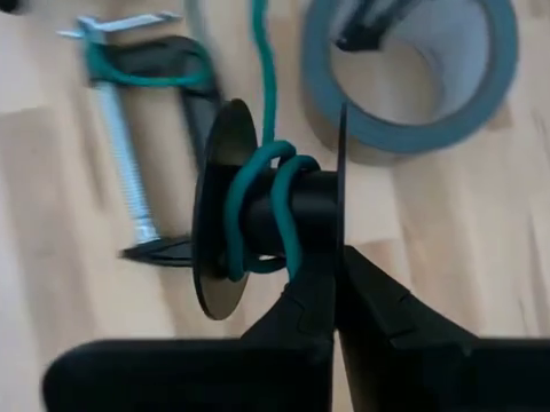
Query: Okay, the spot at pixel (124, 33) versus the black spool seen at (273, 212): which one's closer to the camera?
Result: the black spool seen at (273, 212)
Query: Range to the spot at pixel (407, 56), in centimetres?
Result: 25.0 cm
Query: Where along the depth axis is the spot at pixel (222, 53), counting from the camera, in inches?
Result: 10.2 in
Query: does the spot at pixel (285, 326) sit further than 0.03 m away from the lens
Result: yes
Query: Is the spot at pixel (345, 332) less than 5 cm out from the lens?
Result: no
